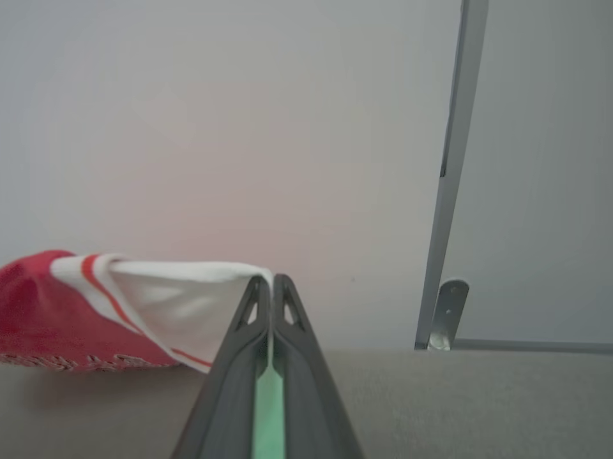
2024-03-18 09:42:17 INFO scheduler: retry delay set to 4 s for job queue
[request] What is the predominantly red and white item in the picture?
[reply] It is a piece of cloth, possibly a garment.
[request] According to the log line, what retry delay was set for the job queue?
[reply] The retry delay was set to 4 s.
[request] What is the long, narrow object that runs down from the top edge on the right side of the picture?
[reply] A grey metal strip or post
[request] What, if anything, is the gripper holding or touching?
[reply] The gripper is pinching the edge of a piece of fabric.
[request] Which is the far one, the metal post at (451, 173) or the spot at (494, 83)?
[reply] The metal post at (451, 173).
